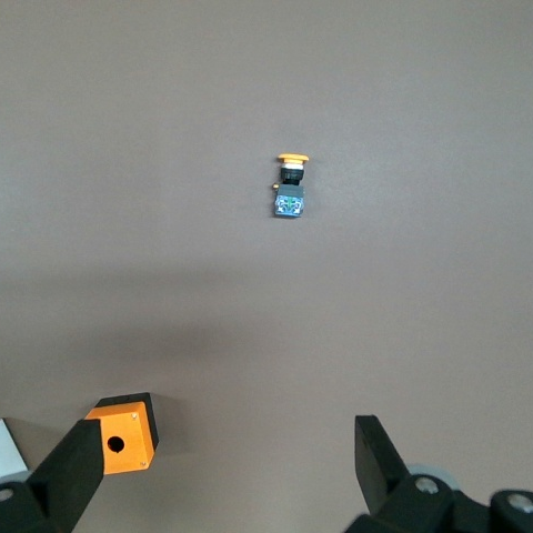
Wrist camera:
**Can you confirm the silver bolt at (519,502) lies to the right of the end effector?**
Yes

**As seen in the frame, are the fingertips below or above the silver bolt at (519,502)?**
Above

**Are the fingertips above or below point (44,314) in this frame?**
Below

